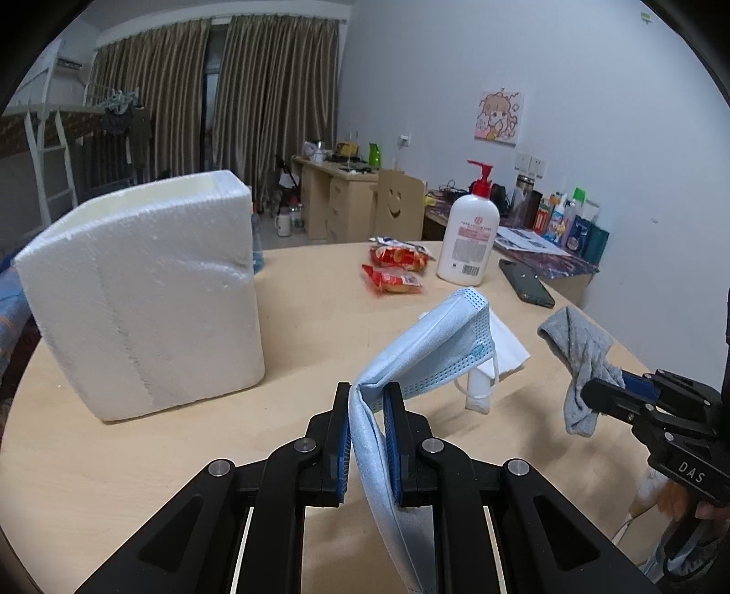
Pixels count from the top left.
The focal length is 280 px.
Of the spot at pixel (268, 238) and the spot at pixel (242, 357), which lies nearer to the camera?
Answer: The spot at pixel (242, 357).
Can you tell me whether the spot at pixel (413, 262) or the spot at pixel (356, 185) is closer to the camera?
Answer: The spot at pixel (413, 262).
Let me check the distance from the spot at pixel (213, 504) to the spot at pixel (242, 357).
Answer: About 161 millimeters.
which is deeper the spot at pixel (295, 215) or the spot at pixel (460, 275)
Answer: The spot at pixel (295, 215).
